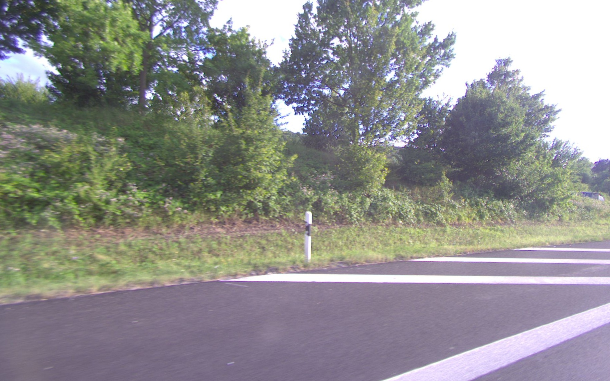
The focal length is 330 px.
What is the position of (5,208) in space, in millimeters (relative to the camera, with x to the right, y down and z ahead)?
(-6339, 375, 7062)

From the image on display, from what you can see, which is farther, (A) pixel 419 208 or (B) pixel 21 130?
(A) pixel 419 208

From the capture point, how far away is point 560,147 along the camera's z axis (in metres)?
21.3

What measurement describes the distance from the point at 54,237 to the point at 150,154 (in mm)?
3777

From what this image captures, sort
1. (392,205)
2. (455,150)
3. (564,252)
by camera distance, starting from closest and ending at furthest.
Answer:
(564,252) < (392,205) < (455,150)

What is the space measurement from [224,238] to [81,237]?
3.02m

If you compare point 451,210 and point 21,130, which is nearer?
point 21,130

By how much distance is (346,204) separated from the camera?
11229 mm

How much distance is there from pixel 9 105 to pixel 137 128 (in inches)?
140

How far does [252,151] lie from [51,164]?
193 inches

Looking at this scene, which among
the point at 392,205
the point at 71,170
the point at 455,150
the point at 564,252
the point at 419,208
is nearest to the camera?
the point at 71,170

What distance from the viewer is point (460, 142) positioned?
16127 mm

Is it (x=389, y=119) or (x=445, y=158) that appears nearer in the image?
(x=389, y=119)

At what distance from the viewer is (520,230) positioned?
14.3 m

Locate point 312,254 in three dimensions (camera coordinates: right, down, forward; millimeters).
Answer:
(174, 1394, 7388)

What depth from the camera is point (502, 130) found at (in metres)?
15.8

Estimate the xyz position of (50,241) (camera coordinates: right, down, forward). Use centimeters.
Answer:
(-524, 101, 683)

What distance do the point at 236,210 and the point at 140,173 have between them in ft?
8.85

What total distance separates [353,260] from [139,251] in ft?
15.2

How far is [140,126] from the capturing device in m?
11.5

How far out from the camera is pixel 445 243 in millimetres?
9595

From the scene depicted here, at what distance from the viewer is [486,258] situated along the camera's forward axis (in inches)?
293

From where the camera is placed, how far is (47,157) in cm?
769
